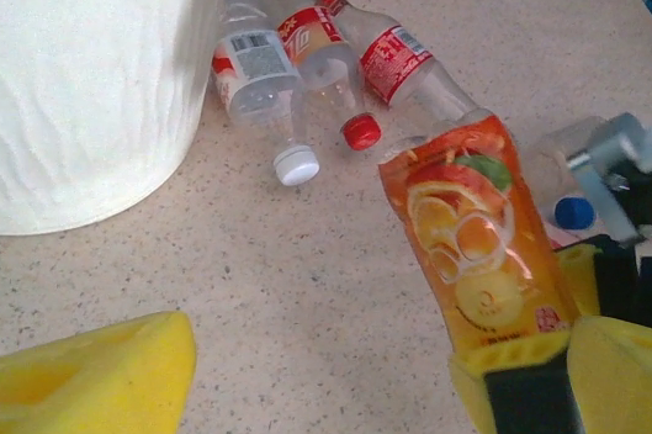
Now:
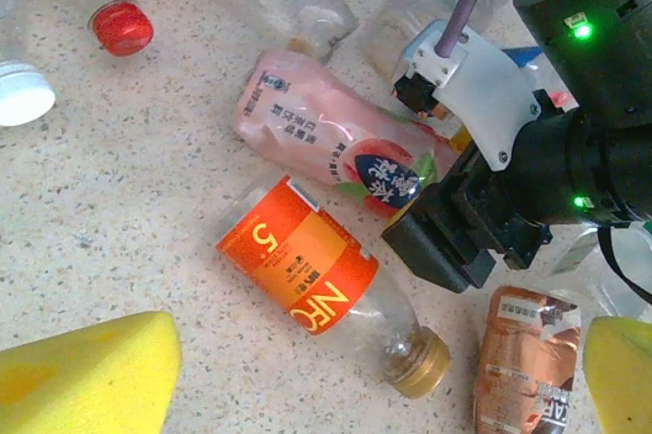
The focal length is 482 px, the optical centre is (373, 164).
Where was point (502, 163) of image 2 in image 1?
hidden
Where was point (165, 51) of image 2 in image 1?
[378, 151]
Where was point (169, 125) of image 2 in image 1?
[375, 204]
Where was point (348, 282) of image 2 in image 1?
hidden
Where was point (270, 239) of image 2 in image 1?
hidden
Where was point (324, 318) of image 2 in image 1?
hidden
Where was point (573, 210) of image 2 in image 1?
moved
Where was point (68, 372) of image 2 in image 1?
on the gripper
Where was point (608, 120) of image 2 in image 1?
moved
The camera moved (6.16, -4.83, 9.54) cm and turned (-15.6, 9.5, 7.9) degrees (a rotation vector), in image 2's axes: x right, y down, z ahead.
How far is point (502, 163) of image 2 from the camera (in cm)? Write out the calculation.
In image 1: hidden, so can't triangulate
Estimated depth ~ 24.0 cm
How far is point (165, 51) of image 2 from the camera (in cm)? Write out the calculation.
In image 1: (378, 151)
Lens distortion: small
With the camera's turn undone = (378, 151) rotated by (15.6, -9.5, -7.9) degrees = (284, 20)
Shift in x = 284 - 165 = 119 px
Pixels from centre = 284 - 373 = -89 px
Depth = (focal length * move right - pixels from centre * move ahead) / shift = (482 * 6.16 - (-89) * 9.54) / 119 = (2969.12 - (-849.06)) / 119 = 3818.18 / 119 = 32.1 cm
